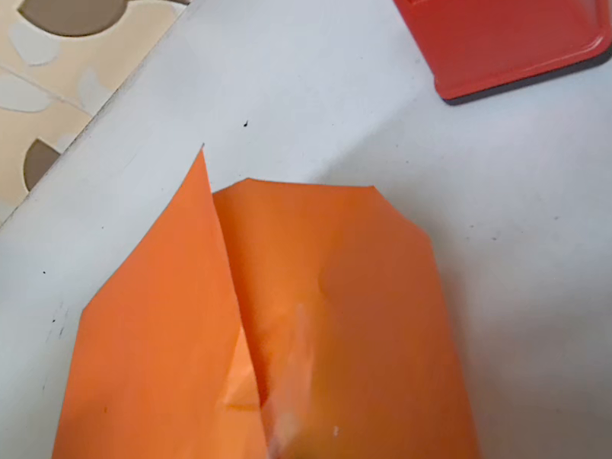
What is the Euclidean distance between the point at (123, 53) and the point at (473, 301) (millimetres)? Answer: 512 millimetres.
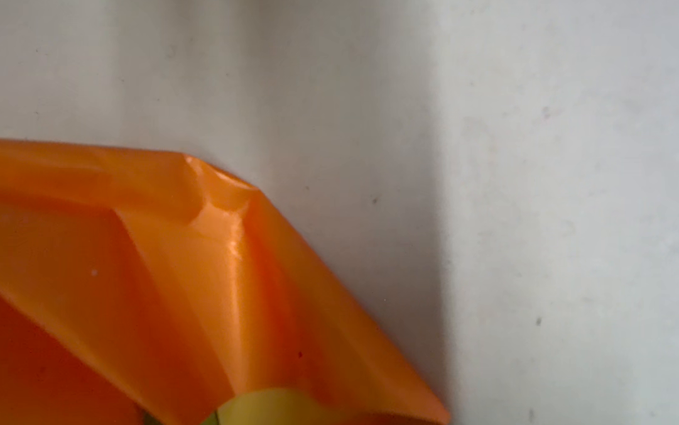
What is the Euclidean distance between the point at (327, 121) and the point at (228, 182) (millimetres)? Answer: 30 millimetres.
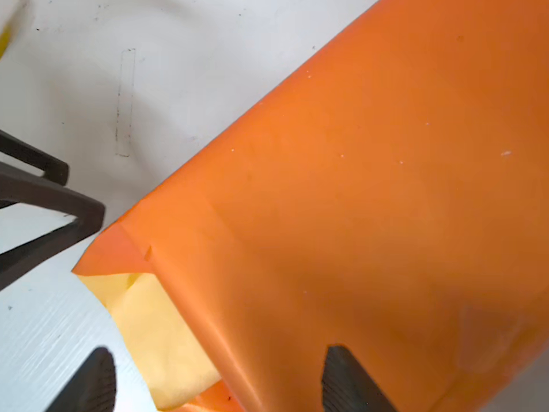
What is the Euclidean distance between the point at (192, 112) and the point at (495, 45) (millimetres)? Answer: 180 millimetres.
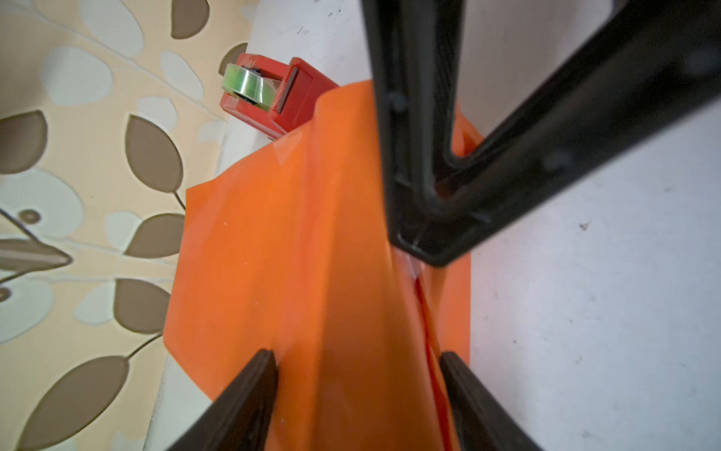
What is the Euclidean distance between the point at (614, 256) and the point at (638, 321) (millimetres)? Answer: 23 millimetres.
